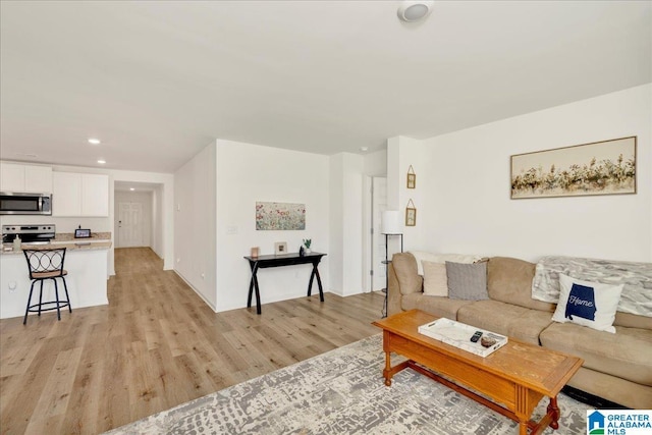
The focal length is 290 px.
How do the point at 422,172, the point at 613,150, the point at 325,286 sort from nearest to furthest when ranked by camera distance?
1. the point at 613,150
2. the point at 422,172
3. the point at 325,286

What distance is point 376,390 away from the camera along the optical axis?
7.56ft

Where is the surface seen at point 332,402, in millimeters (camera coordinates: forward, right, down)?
(2152, 49, 1377)

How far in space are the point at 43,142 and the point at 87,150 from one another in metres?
0.56

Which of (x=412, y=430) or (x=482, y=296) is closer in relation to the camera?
(x=412, y=430)

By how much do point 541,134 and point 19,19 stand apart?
4.40 metres

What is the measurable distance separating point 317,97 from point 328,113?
44 centimetres

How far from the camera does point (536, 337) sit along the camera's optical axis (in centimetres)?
237

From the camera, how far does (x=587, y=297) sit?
2.40 metres

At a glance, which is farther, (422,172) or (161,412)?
(422,172)

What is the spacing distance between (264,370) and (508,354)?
1963mm

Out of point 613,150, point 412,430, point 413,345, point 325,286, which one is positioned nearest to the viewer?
point 412,430

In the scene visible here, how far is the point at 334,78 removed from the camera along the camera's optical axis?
2398mm

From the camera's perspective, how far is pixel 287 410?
81.7 inches

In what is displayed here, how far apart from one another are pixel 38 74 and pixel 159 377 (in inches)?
104

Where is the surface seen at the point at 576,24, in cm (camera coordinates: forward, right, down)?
(177, 153, -118)

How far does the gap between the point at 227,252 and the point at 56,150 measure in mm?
3375

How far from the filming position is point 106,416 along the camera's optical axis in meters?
2.02

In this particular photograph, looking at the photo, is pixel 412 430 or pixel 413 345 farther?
pixel 413 345

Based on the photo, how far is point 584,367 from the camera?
2137mm

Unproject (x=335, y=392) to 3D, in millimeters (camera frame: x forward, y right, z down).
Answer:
(2273, 76, 1375)

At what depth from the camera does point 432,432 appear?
1.87 metres

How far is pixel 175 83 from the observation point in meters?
2.45
